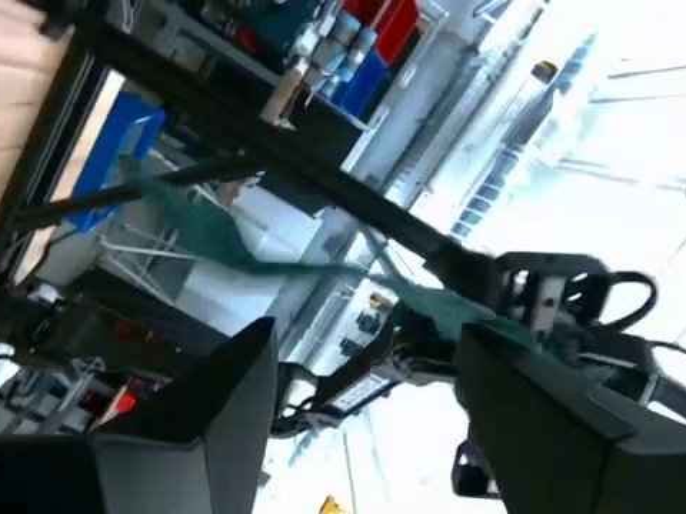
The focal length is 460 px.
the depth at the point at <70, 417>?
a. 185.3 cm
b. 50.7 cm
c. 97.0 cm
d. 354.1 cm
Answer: d.
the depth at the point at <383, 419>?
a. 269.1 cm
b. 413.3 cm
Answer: b.
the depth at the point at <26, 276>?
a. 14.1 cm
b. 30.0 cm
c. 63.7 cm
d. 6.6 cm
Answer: c.
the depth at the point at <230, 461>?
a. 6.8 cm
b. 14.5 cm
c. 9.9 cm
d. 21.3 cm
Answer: a.
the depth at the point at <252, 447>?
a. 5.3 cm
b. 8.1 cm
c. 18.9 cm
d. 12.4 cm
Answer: b.
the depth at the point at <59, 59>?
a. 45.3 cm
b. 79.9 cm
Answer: a.
